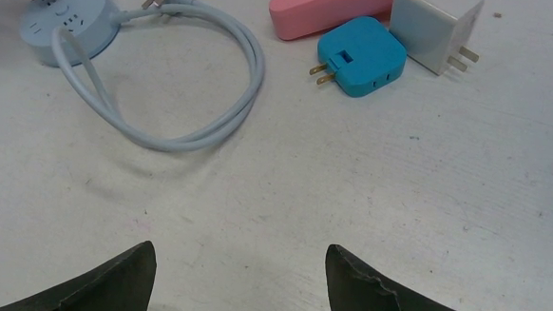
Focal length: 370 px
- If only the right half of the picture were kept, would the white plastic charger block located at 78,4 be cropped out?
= yes
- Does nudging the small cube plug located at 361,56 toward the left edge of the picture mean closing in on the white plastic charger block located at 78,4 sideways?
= yes
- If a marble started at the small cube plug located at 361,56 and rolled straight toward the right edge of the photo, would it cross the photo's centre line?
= no
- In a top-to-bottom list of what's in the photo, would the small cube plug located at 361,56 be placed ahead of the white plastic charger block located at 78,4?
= no
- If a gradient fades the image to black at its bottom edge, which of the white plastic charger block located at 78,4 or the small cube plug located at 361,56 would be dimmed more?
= the small cube plug
